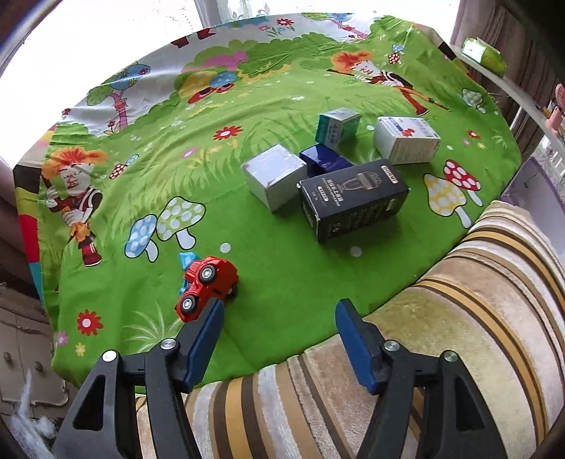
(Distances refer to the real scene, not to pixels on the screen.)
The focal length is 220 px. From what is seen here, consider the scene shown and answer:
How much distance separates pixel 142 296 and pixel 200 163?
0.548ft

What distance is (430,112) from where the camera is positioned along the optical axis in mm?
247

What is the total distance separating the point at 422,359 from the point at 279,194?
0.159 meters

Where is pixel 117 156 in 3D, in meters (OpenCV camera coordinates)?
(-0.285, -0.154, 0.284)

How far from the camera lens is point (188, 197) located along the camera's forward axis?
219 mm

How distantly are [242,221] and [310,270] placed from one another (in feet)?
0.251

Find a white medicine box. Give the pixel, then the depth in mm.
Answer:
[405, 139], 171 mm

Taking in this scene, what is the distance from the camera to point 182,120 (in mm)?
305

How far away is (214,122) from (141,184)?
141 mm

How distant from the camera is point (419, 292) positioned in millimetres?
127

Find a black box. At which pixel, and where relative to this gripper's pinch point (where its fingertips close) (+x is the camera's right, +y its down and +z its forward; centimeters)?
[353,203], offset (5.3, -6.4, 1.7)

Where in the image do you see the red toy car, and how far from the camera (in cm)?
(207, 288), 14.2 cm

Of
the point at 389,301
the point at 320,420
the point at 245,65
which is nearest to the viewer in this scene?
the point at 320,420

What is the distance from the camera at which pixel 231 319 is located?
0.162 meters

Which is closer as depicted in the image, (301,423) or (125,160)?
(301,423)

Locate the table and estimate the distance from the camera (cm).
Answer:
(282, 268), 17.5 cm

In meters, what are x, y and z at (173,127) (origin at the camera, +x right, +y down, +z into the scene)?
(-0.177, -0.197, 0.299)

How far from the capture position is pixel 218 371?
14.2 centimetres

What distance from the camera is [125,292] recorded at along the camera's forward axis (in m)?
0.173

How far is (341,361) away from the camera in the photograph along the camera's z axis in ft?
0.344

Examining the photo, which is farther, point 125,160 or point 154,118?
point 154,118

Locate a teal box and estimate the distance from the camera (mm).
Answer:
(337, 127), 177 mm

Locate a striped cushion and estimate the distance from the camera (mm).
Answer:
[441, 335], 87 mm
